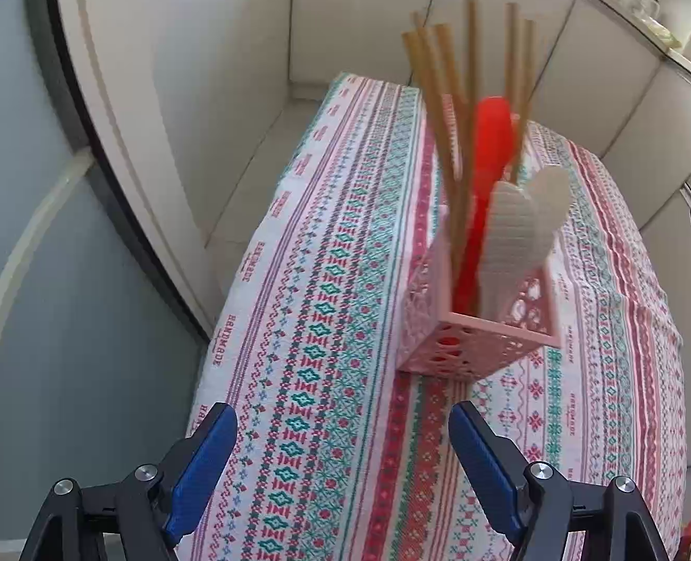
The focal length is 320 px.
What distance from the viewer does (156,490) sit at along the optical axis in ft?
0.187

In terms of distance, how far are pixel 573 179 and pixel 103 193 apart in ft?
2.109

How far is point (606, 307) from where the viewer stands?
297 mm

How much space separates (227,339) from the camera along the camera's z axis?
0.228m

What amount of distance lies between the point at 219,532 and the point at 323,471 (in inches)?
3.39

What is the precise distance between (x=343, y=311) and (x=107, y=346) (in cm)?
21.6

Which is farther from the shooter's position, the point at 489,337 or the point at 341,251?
the point at 341,251

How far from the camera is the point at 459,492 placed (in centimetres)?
18.8

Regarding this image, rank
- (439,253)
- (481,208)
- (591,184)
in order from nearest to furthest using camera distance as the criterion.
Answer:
1. (481,208)
2. (439,253)
3. (591,184)

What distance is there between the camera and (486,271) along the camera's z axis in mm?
172

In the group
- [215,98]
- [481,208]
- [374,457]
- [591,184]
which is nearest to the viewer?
[481,208]

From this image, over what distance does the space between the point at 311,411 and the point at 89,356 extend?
0.193 metres

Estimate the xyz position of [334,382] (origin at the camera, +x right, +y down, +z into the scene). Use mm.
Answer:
(-8, 72, 222)

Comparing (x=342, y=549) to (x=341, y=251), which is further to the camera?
(x=341, y=251)

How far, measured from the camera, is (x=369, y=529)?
0.553 feet

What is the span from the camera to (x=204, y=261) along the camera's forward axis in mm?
387

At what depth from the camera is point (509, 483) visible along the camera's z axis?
62mm

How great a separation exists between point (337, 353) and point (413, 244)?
130 mm

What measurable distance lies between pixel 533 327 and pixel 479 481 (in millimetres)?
126

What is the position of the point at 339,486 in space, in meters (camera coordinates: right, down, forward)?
(-0.004, 0.137, 0.184)

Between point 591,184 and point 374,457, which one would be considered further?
point 591,184

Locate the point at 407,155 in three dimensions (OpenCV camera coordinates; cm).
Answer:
(7.7, -15.9, 38.3)

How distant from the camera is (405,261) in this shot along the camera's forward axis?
28.5 cm
